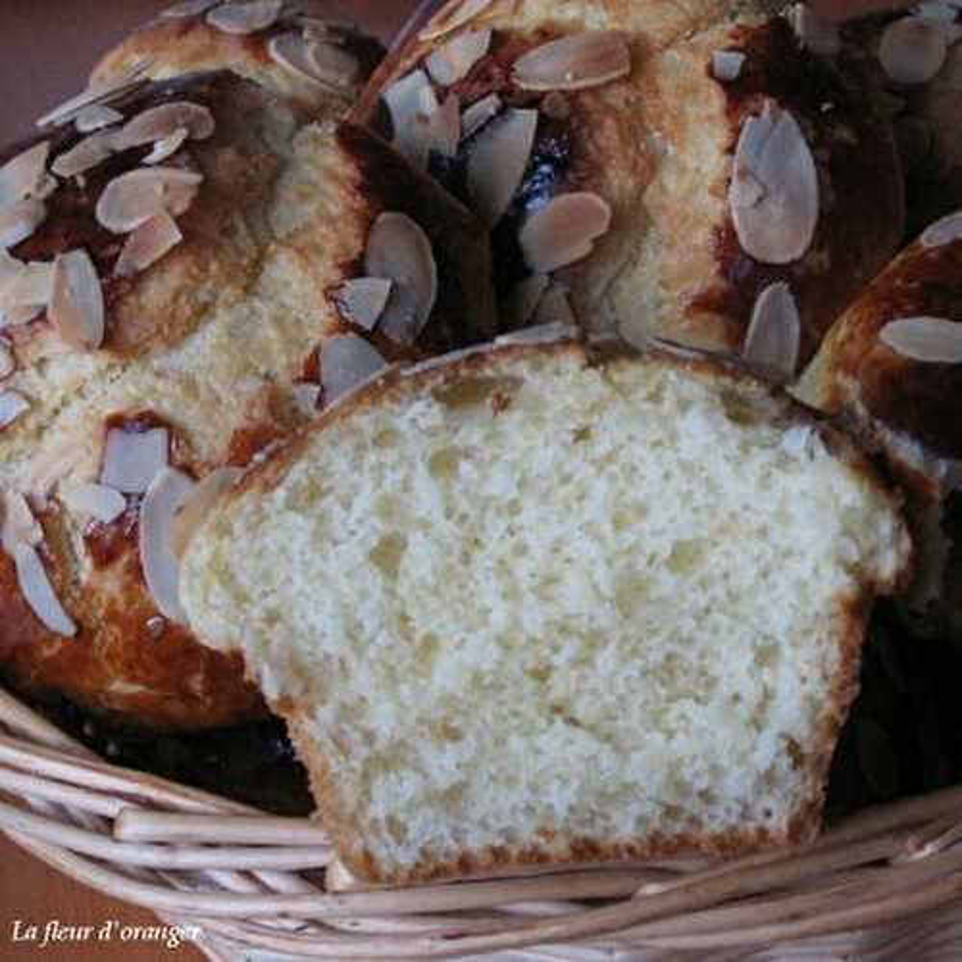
What's the toasted almond slice seen at (774, 187)'s width? Measure in centimeters. Roughly is fine. Answer: 1 centimetre
Let's figure out how wide the baked pastry seen at (556, 607) is. Measure in centimeters. Roughly is fine. Answer: 8 centimetres
What's your best estimate of how long the toasted almond slice seen at (774, 187) is? Measure in centimeters. Roughly is fine. Answer: 2 centimetres
What's the z-distance of the baked pastry seen at (556, 607) from the camera? Measure in centimeters. Roughly is fine. Answer: 28 centimetres
how far between the baked pastry seen at (556, 607) and the toasted almond slice seen at (774, 187)
Measure in centimeters. Roughly is fine. Answer: 7 centimetres
